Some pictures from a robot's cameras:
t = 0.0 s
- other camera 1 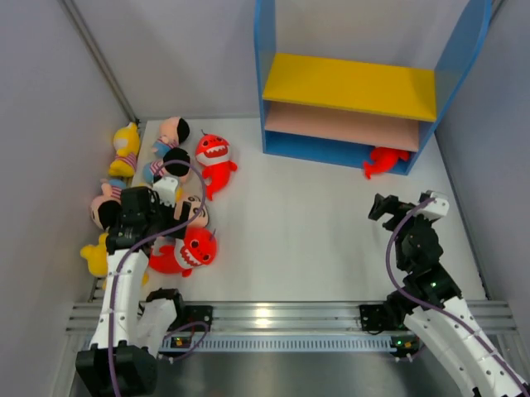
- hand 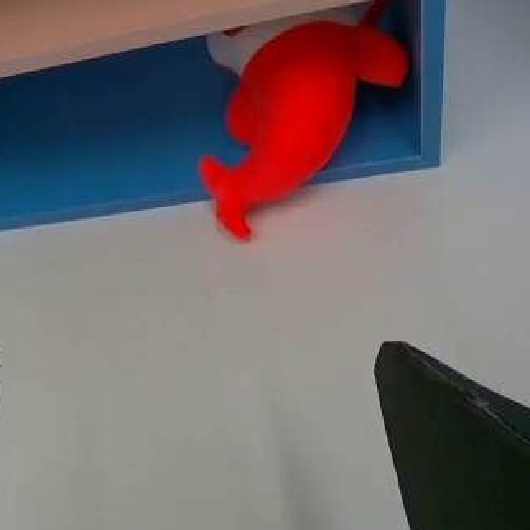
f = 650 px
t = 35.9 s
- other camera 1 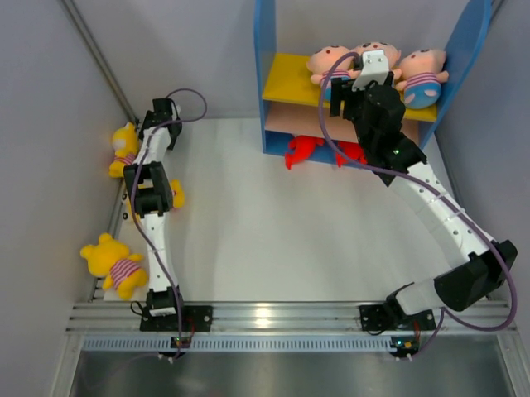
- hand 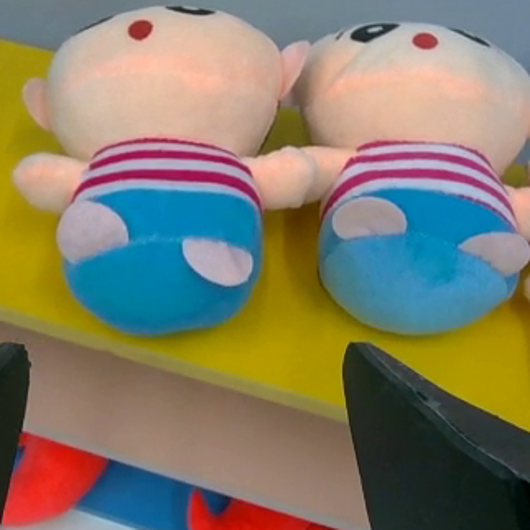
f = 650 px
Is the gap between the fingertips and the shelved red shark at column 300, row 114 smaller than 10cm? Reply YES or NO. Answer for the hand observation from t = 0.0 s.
NO

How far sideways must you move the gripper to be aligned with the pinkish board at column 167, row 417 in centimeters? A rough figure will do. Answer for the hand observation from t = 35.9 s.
The lateral move that lines the hand up with the pinkish board at column 167, row 417 is 2cm left.

